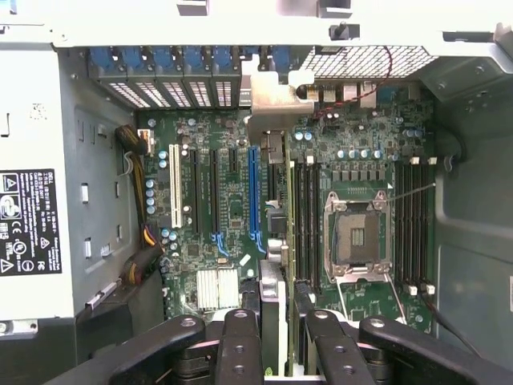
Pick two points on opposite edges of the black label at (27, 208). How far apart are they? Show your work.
True span ≈ 6.3 cm
Edge pixels: (26, 170), (31, 274)
Span in the image = √((31 − 26)² + (274 − 170)²) = 104 px
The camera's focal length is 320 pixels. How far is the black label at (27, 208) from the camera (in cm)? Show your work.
Distance = focal length × true span ÷ span in the image = 320 × 6.3 ÷ 104 = 19.4 cm
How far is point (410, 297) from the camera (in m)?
0.361
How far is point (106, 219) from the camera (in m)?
0.252
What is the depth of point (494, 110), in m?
0.274
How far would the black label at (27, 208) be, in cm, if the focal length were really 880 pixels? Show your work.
Distance = focal length × true span ÷ span in the image = 880 × 6.3 ÷ 104 = 53.3 cm
